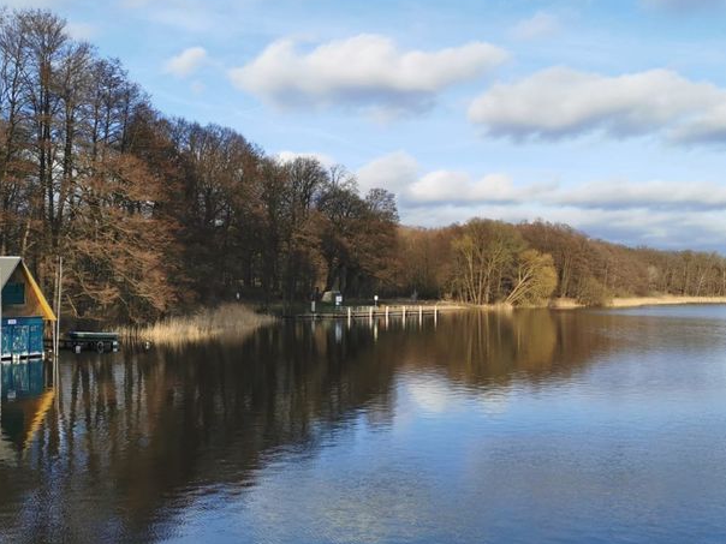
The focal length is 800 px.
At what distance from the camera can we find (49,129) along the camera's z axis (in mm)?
43134

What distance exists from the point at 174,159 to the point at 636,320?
147ft

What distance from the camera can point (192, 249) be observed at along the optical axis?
5359cm

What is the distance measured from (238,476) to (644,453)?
9.03m

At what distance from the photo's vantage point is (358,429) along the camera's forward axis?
66.8 ft

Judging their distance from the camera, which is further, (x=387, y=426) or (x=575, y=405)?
(x=575, y=405)

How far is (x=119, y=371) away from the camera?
104 ft

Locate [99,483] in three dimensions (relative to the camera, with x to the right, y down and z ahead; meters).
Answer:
(-4.71, 3.78, 14.17)

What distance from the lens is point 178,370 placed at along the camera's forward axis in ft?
106

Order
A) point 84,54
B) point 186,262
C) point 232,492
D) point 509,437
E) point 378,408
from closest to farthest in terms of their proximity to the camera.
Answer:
point 232,492
point 509,437
point 378,408
point 84,54
point 186,262

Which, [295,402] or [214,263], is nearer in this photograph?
[295,402]

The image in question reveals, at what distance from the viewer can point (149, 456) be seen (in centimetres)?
1647

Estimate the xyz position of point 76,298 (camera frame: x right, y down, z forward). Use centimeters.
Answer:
(-1547, 145, 4331)

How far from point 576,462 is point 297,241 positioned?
195ft

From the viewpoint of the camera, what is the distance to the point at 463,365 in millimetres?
36309

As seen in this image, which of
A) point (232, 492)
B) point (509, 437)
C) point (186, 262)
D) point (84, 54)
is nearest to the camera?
point (232, 492)

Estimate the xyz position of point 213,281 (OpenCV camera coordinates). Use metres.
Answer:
(-11.23, 0.75, 60.32)

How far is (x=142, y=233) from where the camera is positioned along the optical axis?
42479 mm

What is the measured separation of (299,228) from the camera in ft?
244

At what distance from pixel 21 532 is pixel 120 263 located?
31060 millimetres

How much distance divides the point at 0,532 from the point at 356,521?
520 centimetres

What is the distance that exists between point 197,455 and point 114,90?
3545cm

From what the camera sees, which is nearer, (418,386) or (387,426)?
(387,426)
